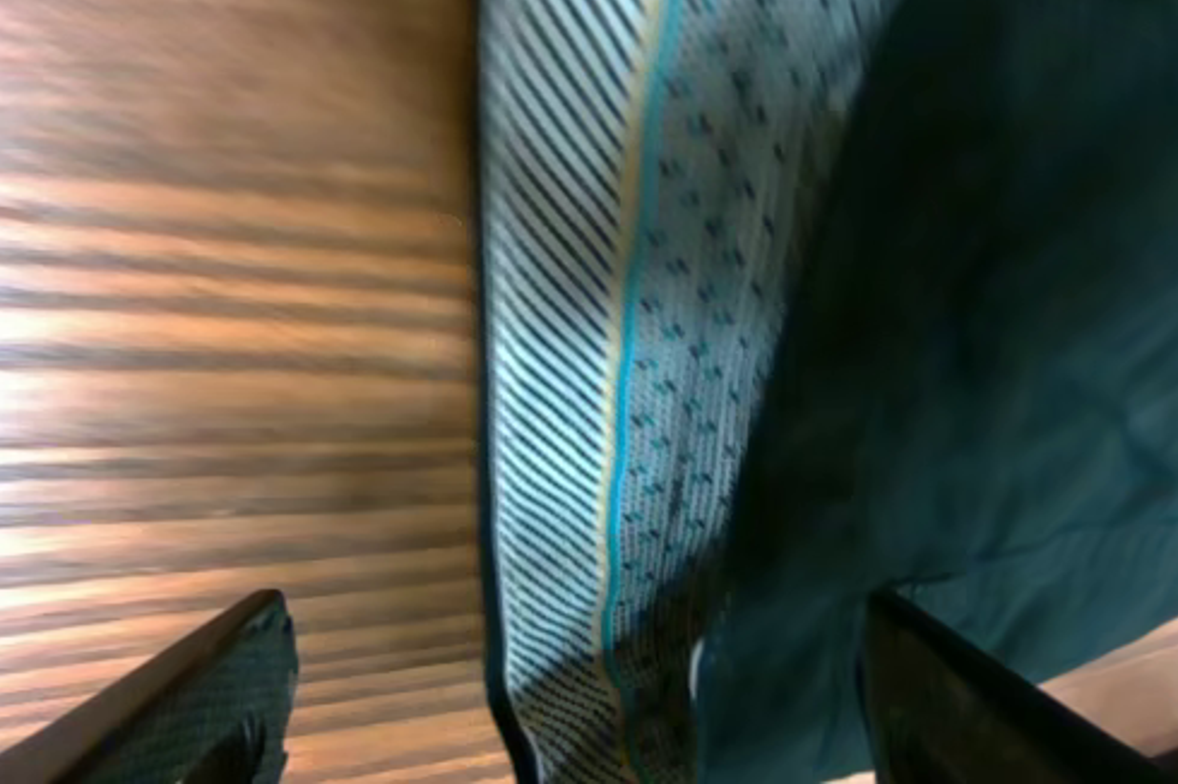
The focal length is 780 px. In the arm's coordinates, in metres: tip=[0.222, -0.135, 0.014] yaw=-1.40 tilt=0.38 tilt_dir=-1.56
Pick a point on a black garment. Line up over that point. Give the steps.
Black garment: pixel (1049, 450)
Going straight down, the gripper lands at: (518, 506)
Offset right in the image ≈ 0.119 m
Offset up in the image ≈ -0.023 m, ignoring height (the point only appears above the landing spot because of the viewpoint)
Image right, in the arm's axes = (cos(yaw), sin(yaw)) = (cos(-1.40), sin(-1.40)) = (0.170, -0.985)
Image up, in the arm's axes = (-sin(yaw), cos(yaw)) = (0.985, 0.170)
Move = offset right · image right + offset up · image up = 0.119 · (0.170, -0.985) + (-0.023) · (0.985, 0.170) = (-0.002, -0.121) m
Goal = tip + move = (0.222, -0.135) + (-0.002, -0.121) = (0.220, -0.256) m
Distance to move = √((-0.002)² + (-0.121)²) = 0.121 m
Lined up before moving (within 0.02 m)? 0.121 ≥ 0.02, so no
